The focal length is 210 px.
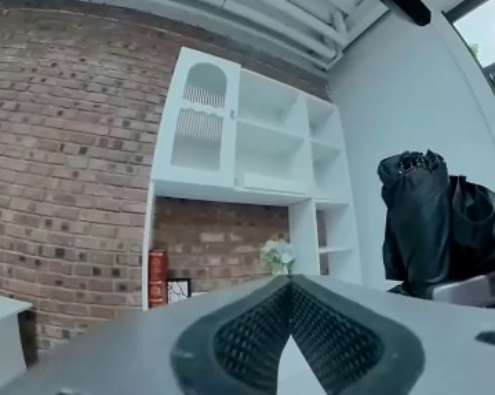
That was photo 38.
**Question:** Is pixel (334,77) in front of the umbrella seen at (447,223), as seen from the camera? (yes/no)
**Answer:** No

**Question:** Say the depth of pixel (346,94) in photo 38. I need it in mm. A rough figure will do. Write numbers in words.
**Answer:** One thousand four hundred ninety-two millimetres

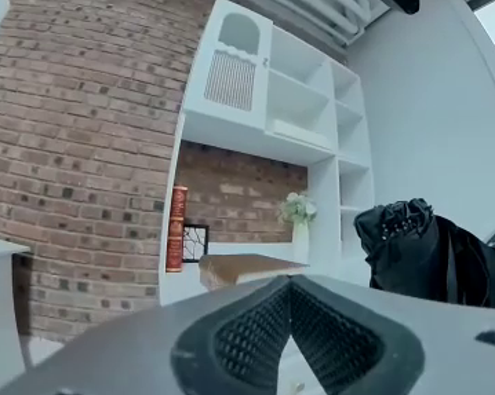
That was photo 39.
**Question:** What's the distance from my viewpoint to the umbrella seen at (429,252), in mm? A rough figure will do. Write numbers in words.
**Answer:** One hundred forty-eight millimetres

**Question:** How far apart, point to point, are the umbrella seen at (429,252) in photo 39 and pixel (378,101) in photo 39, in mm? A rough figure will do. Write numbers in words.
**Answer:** One thousand six hundred millimetres

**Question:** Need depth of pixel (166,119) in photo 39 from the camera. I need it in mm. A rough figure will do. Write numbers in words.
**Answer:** Nine hundred thirty-five millimetres

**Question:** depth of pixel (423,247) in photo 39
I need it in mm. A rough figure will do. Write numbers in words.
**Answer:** One hundred forty-nine millimetres

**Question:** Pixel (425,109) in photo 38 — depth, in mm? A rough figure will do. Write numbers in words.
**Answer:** Nine hundred eight millimetres

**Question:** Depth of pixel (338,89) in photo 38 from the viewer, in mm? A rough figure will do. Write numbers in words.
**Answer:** One thousand five hundred eighty-two millimetres

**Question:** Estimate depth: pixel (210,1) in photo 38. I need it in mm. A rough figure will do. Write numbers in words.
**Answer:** One thousand fifty-seven millimetres

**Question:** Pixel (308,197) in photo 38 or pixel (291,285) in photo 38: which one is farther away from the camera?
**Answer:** Pixel (308,197) in photo 38

